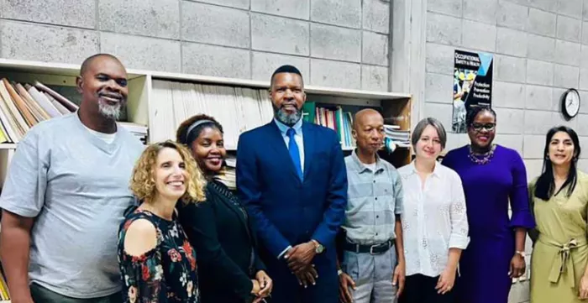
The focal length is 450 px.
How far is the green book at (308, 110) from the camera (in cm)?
272.9
